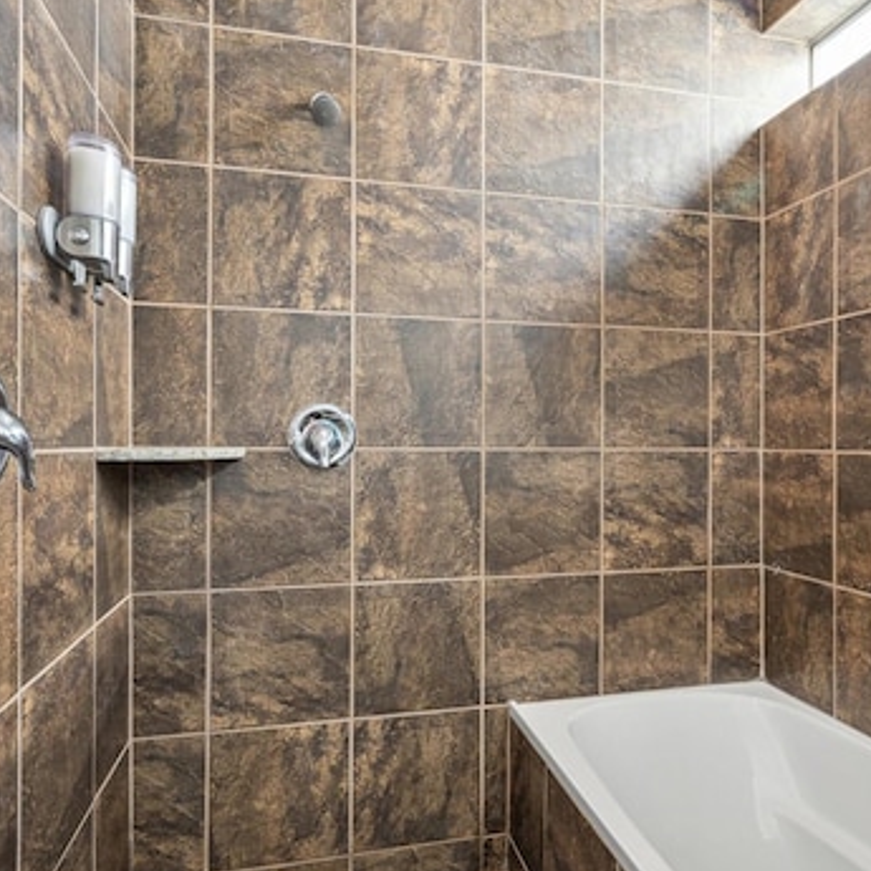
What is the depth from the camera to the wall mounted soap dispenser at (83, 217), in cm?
91.4
